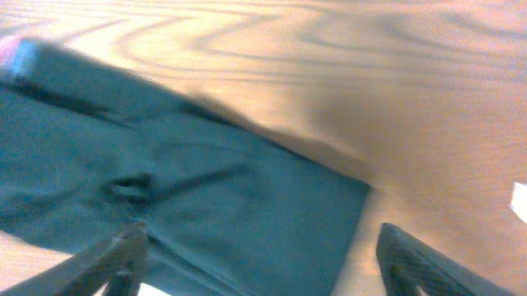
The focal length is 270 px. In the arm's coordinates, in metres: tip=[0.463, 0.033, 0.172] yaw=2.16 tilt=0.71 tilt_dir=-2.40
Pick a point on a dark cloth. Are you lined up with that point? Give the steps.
Dark cloth: pixel (119, 156)
Going straight down, the gripper lands at: (283, 230)
Offset right in the image ≈ -0.176 m
Offset up in the image ≈ 0.075 m
Image right, in the arm's axes = (cos(yaw), sin(yaw)) = (cos(2.16), sin(2.16)) = (-0.556, 0.831)
Image up, in the arm's axes = (-sin(yaw), cos(yaw)) = (-0.831, -0.556)
Move = offset right × image right + offset up × image up = -0.176 × (-0.556, 0.831) + 0.075 × (-0.831, -0.556) = (0.036, -0.188) m
Goal = tip + move = (0.463, 0.033) + (0.036, -0.188) = (0.499, -0.155) m
Distance to move = √(0.036² + (-0.188)²) = 0.191 m
Lined up (within 0.02 m)? 0.191 ≥ 0.02, so no
